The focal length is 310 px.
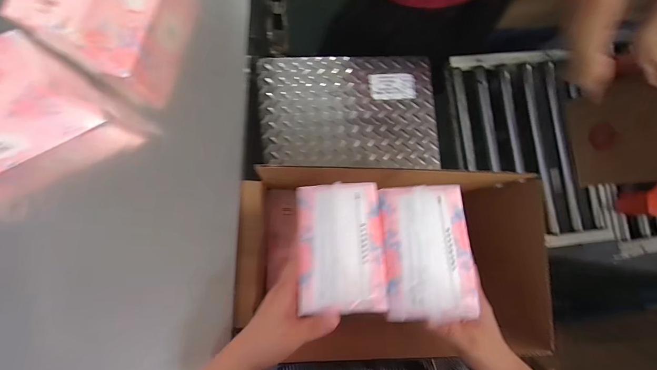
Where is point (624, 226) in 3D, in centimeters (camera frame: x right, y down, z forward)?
(87.0, 12.3, 90.8)

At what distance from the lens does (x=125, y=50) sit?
48.5cm

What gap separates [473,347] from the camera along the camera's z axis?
0.310 metres

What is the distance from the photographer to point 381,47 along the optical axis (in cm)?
87.4

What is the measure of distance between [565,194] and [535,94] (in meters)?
0.319

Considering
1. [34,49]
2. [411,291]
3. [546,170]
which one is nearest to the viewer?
[411,291]

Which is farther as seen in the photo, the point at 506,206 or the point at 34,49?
the point at 506,206

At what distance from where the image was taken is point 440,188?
0.319 metres

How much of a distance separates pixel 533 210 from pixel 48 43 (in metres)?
0.724

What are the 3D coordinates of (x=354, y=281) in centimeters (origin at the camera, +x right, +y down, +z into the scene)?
(2.5, 9.3, 29.5)

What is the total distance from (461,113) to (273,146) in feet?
1.817

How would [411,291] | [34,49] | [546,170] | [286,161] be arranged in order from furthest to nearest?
[546,170] > [286,161] > [34,49] > [411,291]

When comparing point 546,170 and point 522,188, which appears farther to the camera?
point 546,170

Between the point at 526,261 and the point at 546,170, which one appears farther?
the point at 546,170

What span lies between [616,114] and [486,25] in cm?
41.0

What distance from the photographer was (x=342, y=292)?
293 millimetres

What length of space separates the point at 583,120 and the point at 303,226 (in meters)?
0.899

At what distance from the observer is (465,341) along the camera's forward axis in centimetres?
30.9

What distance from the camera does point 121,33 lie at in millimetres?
467

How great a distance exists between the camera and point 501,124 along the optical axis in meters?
0.948

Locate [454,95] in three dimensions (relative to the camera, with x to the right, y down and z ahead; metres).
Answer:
(0.374, -0.266, 0.919)

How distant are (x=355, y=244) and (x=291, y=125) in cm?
59.3

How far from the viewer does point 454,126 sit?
92.7cm
